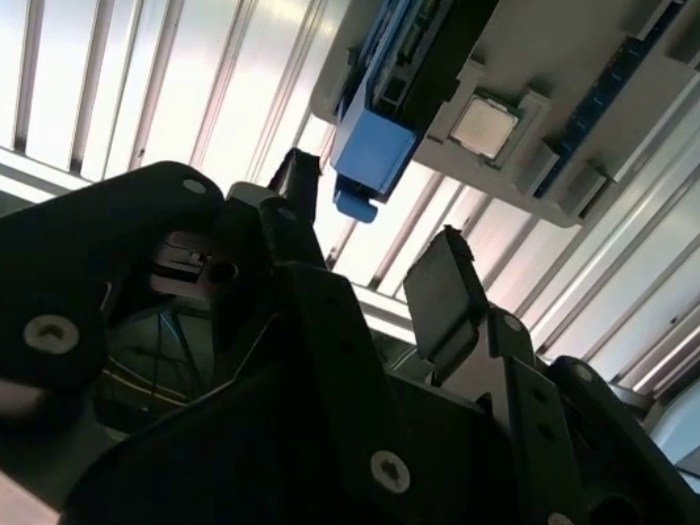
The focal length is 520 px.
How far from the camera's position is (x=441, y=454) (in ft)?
0.271

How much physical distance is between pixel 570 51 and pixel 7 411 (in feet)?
1.105

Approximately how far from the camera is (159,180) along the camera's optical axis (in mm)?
99

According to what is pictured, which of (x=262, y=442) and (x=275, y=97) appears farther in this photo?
(x=275, y=97)

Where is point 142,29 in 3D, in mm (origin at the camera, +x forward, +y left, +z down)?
(317, 130, -146)

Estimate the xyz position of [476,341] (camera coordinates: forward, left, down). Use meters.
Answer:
(0.118, -0.028, 0.018)

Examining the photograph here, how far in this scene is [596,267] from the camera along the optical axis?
404mm

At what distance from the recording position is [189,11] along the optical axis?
31.0 cm

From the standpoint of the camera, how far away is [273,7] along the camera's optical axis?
30.8 centimetres

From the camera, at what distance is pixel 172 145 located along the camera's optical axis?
359mm

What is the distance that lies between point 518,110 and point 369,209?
0.173 meters

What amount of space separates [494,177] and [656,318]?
19.9 centimetres

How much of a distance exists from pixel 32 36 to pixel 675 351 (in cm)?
54.4

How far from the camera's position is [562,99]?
1.068 ft

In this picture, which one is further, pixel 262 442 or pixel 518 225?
pixel 518 225

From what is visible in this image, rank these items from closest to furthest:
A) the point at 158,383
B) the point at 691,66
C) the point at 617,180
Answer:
the point at 691,66 → the point at 617,180 → the point at 158,383

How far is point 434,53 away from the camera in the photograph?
174 mm
